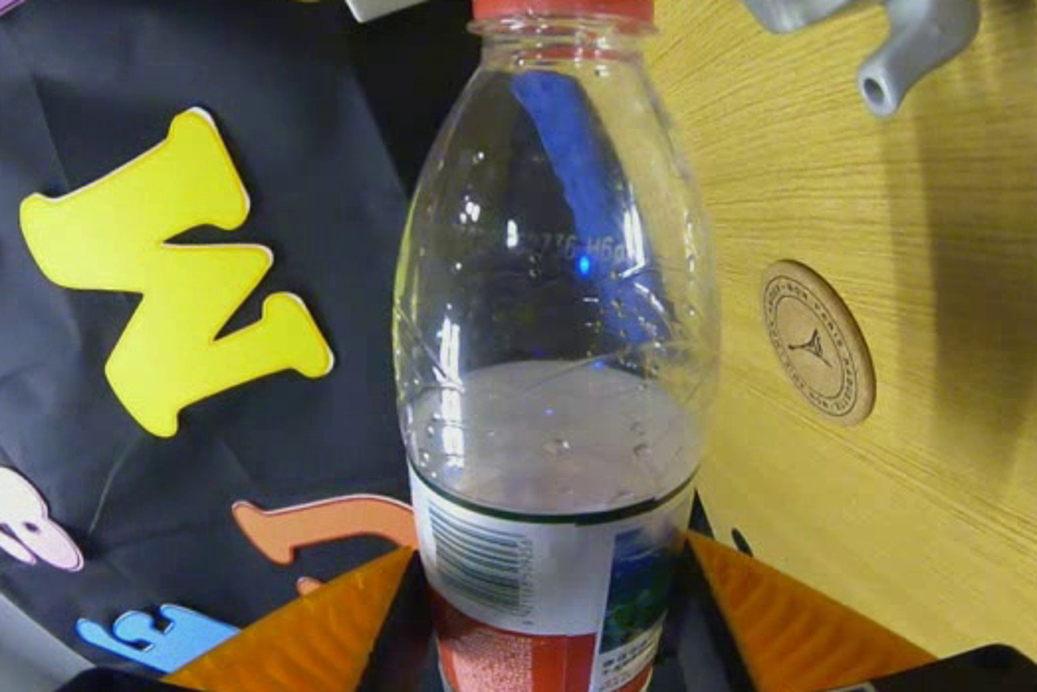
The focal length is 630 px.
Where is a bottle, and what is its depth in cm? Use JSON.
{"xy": [552, 328], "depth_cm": 9.5}
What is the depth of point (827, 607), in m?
0.10
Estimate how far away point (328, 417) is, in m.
0.65
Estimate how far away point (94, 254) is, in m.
0.57
